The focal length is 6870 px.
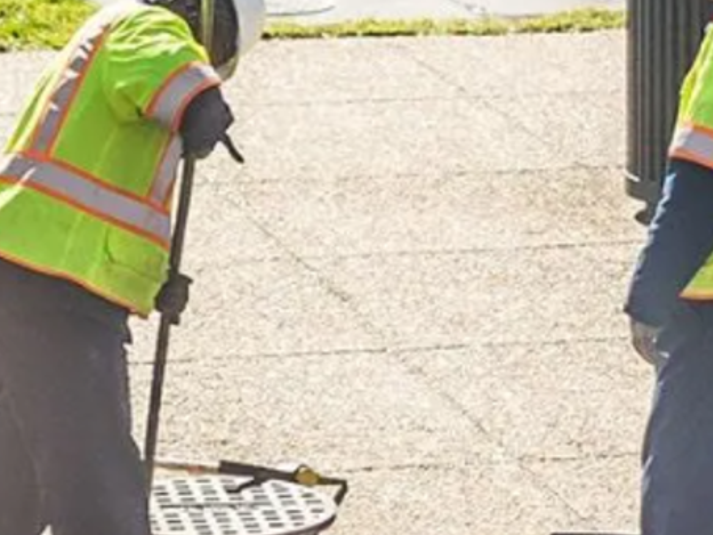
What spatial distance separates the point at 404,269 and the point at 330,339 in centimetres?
153

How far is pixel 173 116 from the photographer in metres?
14.5

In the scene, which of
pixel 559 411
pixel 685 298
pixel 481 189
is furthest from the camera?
pixel 481 189

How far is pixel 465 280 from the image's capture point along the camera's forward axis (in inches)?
867

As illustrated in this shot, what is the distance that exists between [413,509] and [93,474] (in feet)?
9.49

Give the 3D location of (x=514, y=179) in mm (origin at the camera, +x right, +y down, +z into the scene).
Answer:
(563, -314, 24499)

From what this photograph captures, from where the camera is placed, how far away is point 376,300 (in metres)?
21.6

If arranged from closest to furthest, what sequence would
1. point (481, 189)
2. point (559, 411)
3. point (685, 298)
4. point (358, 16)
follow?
point (685, 298) → point (559, 411) → point (481, 189) → point (358, 16)

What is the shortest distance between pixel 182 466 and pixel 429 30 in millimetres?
11462

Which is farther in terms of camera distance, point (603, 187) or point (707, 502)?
point (603, 187)

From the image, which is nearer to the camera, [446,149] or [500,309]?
[500,309]

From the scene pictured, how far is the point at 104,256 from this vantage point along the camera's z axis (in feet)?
48.7

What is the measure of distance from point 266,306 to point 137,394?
5.85ft

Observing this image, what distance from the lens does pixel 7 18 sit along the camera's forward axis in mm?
29125

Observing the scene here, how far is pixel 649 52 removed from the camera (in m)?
23.8

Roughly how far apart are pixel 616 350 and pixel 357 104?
616cm

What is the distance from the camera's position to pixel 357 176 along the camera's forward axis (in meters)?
24.6

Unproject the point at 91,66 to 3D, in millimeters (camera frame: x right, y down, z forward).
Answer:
(-569, -432, 14778)

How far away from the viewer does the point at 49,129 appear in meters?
14.9

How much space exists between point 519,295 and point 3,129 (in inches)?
170

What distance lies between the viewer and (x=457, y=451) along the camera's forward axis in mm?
18697

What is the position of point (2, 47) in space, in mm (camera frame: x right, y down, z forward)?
(-1448, -899, 28107)

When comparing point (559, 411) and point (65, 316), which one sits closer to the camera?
point (65, 316)
